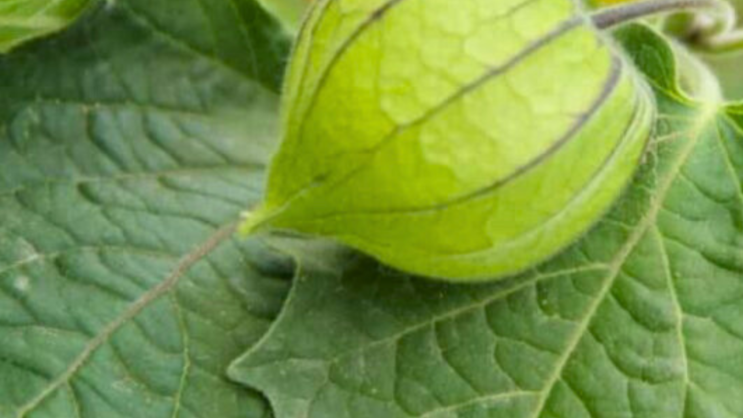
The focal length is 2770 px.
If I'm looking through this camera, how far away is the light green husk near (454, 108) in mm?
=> roughly 265 millimeters
